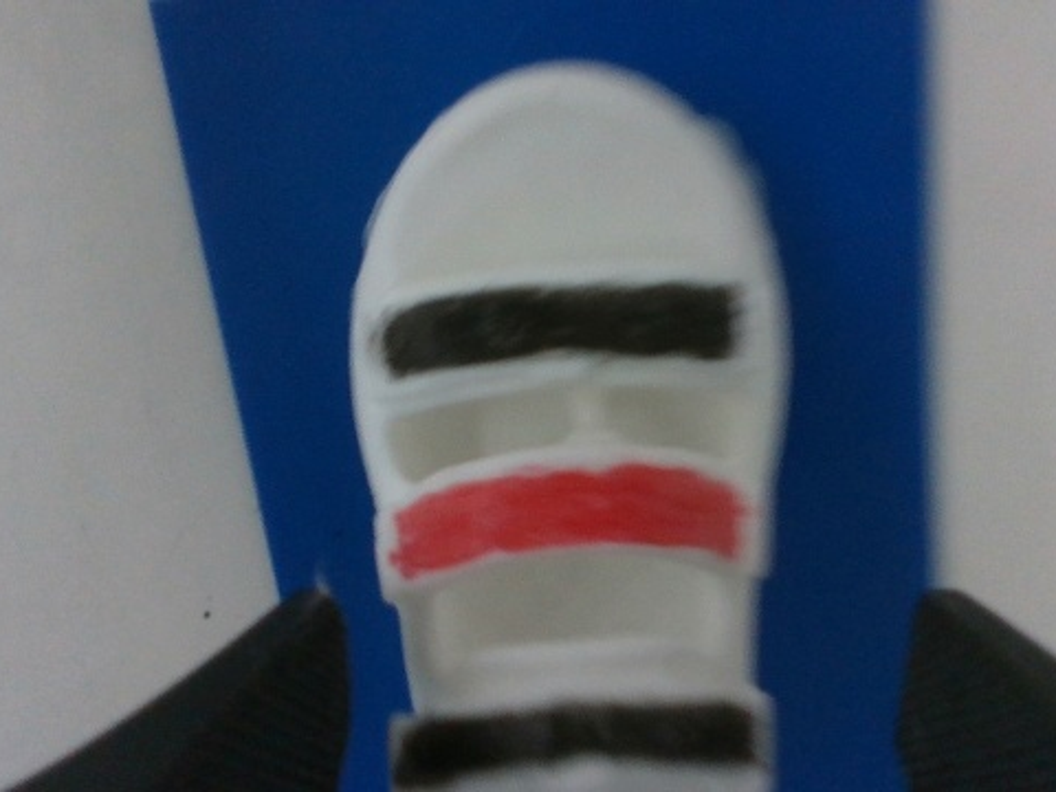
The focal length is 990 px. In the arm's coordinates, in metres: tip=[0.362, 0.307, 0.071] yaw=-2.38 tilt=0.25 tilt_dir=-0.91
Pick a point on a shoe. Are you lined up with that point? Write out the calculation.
Shoe: pixel (566, 397)
Where the gripper would land: (632, 659)
Offset right in the image ≈ -0.008 m
Offset up in the image ≈ 0.031 m
Image right, in the arm's axes = (cos(yaw), sin(yaw)) = (cos(-2.38), sin(-2.38)) = (-0.724, -0.690)
Image up, in the arm's axes = (-sin(yaw), cos(yaw)) = (0.690, -0.724)
Move = offset right * image right + offset up * image up = -0.008 * (-0.724, -0.690) + 0.031 * (0.690, -0.724) = (0.027, -0.017) m
New position = tip + move = (0.362, 0.307) + (0.027, -0.017) = (0.389, 0.290) m
Distance to move = sqrt(0.027^2 + (-0.017)^2) = 0.032 m
Lined up (within 0.02 m)? 0.032 >= 0.02, so no
